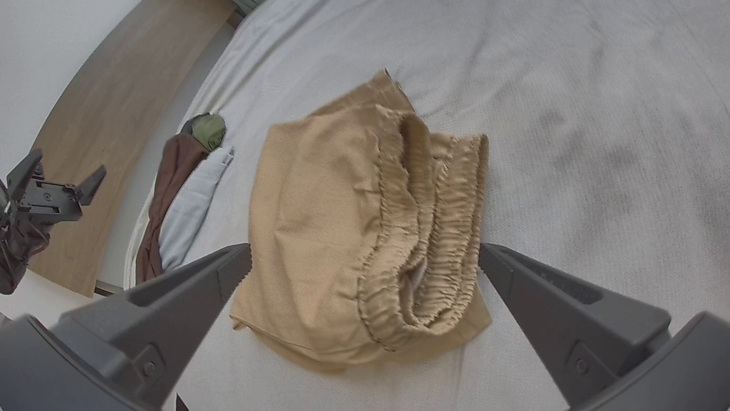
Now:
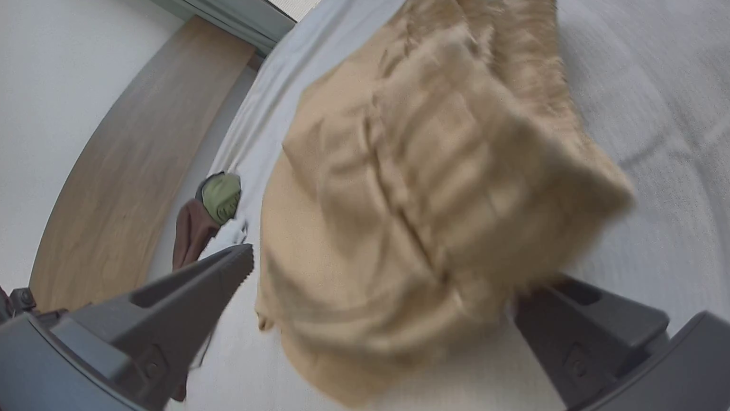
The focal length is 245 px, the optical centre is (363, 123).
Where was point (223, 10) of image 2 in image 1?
out of view
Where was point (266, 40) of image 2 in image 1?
[247, 0]
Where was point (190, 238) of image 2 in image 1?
[178, 163]
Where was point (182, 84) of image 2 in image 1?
[165, 31]
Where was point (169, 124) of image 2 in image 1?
[151, 68]
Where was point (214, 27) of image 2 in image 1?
out of view
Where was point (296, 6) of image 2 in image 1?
out of view
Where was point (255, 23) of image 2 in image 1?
out of view
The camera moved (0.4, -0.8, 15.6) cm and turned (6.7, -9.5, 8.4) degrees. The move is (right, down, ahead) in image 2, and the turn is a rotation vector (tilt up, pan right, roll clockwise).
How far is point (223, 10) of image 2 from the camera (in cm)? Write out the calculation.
Same point in image 1: out of view, so can't triangulate
Depth ≈ 103.3 cm
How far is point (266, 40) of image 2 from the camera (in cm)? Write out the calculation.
Same point in image 1: (247, 0)
Lens distortion: too large to triangulate
Depth ≈ 119.0 cm
